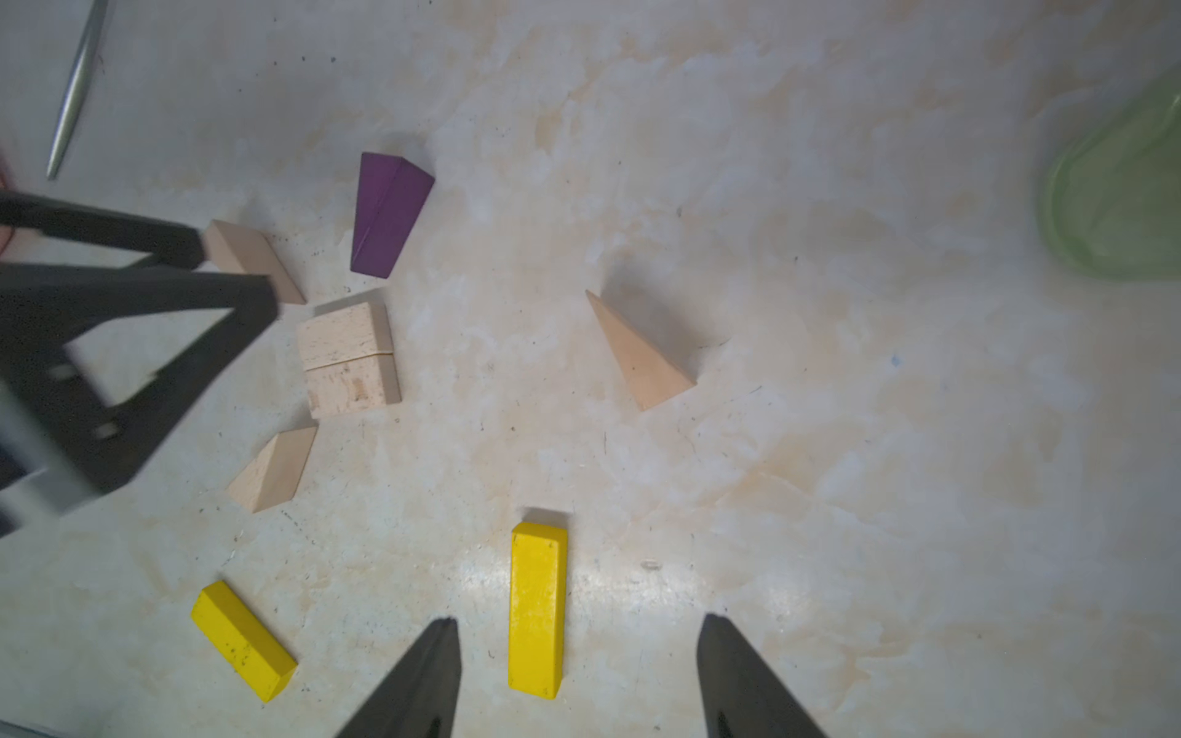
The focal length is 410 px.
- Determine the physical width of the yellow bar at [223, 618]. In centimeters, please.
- Somewhere near 3.6 centimeters.
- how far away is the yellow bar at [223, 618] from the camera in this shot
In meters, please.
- I'd estimate 0.313 meters.
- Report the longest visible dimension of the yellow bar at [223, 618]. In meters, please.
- Estimated 0.095 meters.
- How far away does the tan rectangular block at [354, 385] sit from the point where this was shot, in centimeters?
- Estimated at 25.3 centimeters.
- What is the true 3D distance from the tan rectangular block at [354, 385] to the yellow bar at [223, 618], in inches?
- It comes to 8.7 inches.
